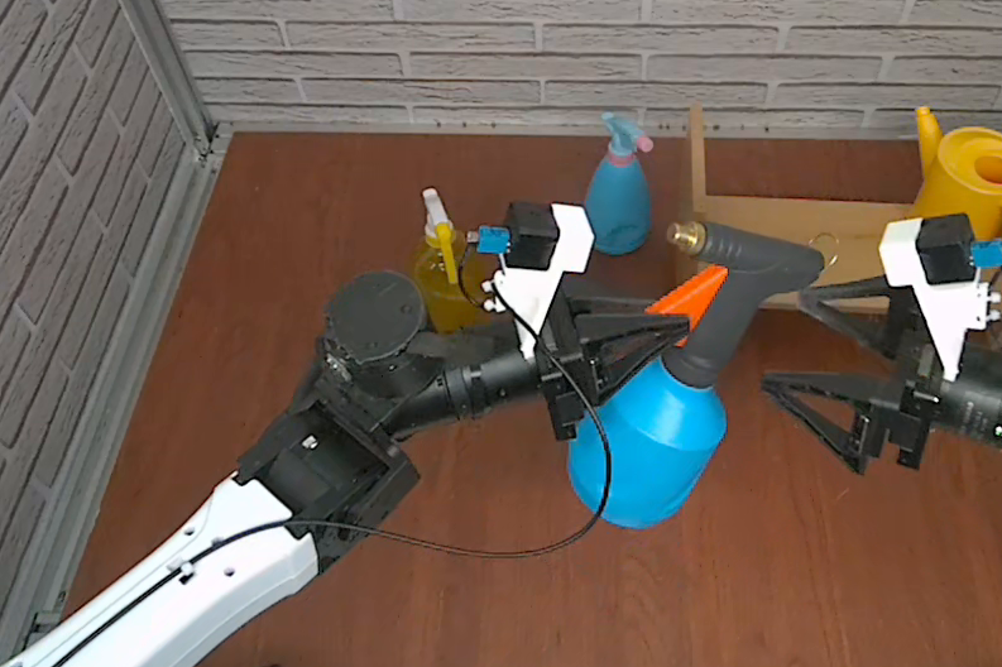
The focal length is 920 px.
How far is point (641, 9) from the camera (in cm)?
112.2
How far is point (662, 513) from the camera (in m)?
0.66
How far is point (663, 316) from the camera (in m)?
0.58
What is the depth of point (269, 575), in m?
0.49
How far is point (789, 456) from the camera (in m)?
0.94
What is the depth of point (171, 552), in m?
0.48
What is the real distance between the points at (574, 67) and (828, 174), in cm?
36.0
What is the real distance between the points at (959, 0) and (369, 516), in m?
0.93
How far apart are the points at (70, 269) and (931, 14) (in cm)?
102.8
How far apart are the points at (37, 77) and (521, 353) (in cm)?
65.1
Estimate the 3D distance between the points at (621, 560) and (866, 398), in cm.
44.2
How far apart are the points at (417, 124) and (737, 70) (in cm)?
44.2
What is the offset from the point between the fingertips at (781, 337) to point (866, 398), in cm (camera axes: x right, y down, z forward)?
3.0, 2.3, -8.4
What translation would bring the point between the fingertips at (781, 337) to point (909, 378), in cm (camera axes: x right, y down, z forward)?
5.8, 1.4, -7.4
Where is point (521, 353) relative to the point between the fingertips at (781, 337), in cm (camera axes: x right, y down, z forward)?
-16.8, 0.5, -3.7
